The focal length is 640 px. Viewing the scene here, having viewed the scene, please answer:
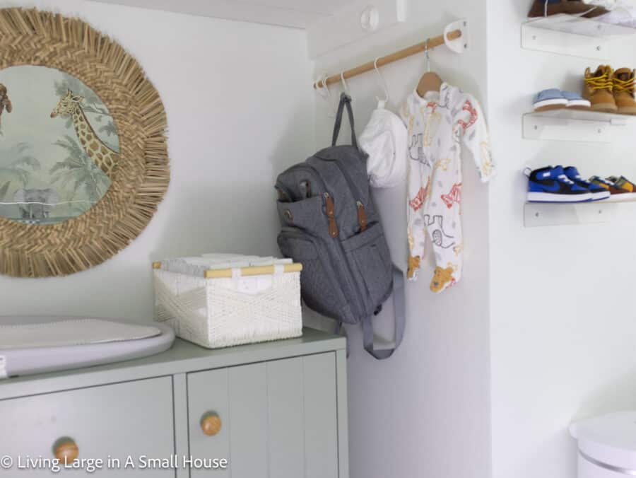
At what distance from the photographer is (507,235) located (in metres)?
1.64

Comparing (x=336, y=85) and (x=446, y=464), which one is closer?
(x=446, y=464)

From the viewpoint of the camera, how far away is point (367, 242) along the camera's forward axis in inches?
71.7

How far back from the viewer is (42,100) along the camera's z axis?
6.15ft

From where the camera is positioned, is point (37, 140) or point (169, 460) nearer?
point (169, 460)

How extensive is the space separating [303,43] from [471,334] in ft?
4.10

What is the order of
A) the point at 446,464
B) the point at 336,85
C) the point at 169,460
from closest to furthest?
the point at 169,460 < the point at 446,464 < the point at 336,85

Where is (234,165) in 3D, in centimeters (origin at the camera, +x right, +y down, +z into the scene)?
(-29, -25, 219)

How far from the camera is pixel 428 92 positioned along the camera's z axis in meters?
1.74

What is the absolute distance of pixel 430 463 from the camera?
1831mm

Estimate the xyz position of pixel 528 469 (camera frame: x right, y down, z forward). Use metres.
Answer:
(0.56, 0.62, 1.71)

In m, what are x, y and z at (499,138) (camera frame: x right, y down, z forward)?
(0.46, -0.26, 1.62)

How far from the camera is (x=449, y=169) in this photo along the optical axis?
5.41ft

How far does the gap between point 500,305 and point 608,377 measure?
48 centimetres

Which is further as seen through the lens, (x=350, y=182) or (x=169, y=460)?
(x=350, y=182)

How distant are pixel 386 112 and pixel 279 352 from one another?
761 mm

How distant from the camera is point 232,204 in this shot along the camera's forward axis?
7.17 ft

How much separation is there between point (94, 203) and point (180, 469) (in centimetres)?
86

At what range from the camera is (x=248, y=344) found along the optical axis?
1671 millimetres

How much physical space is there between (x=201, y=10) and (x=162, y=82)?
10.5 inches

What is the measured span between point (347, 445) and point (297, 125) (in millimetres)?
1139

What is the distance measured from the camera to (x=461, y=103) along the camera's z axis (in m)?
1.60

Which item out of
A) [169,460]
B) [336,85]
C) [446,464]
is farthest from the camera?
[336,85]
